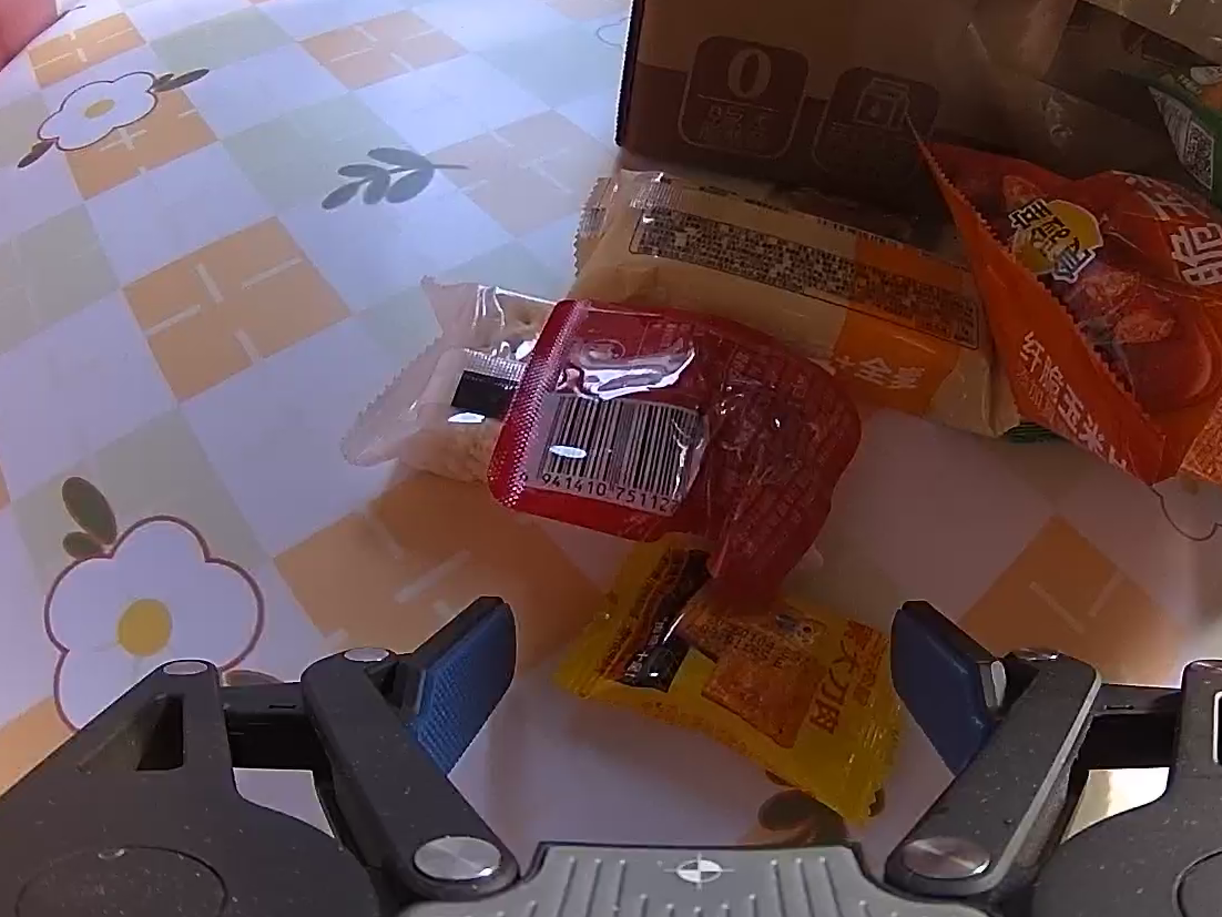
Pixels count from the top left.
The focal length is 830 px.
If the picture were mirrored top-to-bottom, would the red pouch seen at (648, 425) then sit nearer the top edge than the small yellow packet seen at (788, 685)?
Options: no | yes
no

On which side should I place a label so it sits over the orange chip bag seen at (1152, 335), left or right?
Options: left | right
right

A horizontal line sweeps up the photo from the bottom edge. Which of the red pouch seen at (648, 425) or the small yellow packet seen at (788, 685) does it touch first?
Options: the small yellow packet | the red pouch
the small yellow packet

